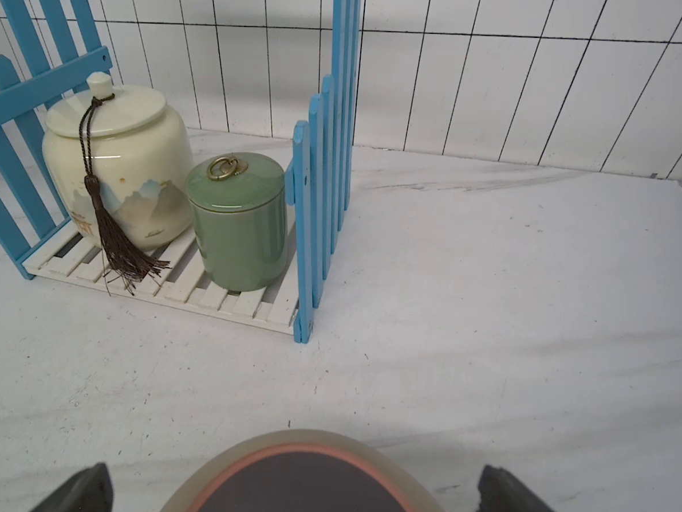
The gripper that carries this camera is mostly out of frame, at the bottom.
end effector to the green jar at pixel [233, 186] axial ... 8.7 in
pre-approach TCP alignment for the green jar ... left: 1.9 in, up: 0.5 in
